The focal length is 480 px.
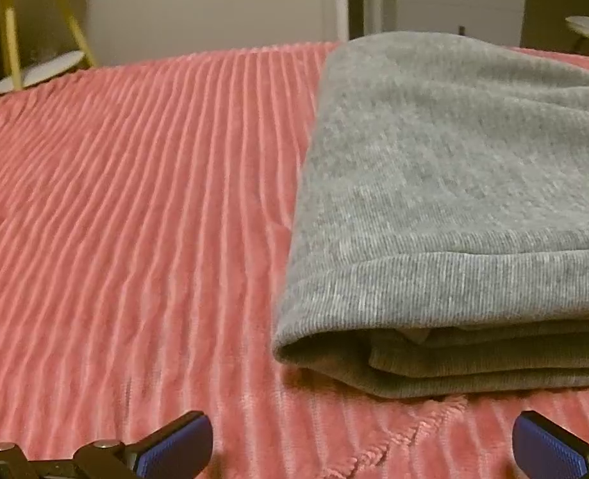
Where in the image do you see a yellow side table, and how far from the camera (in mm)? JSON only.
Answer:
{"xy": [31, 22], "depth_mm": 1610}

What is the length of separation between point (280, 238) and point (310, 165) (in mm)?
40

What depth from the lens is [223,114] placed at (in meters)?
0.385

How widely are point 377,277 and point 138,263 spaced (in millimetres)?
139

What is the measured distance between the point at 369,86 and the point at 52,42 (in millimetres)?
1894

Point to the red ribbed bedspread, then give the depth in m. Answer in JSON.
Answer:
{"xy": [69, 234], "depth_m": 0.276}

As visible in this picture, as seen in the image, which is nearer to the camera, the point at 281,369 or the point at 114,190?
the point at 281,369

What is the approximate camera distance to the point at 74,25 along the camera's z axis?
159.0cm

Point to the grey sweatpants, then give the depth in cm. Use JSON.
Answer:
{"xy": [518, 208], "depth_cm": 18.6}

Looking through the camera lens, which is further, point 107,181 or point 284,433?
point 107,181

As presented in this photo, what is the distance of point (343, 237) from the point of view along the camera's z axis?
18.0 centimetres

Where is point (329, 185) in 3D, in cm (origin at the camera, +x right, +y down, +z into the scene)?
(1.5, -2.4, 21.2)

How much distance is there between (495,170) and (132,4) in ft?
5.994

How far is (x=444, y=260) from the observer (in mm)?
155

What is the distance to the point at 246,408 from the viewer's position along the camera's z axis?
17.2 cm

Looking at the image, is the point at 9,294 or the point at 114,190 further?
the point at 114,190

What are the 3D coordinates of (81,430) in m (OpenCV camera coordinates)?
(-0.087, 0.071, 0.167)

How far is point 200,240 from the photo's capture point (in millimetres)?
255

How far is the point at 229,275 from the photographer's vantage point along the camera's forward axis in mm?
228

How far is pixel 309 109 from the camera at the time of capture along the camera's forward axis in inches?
14.64
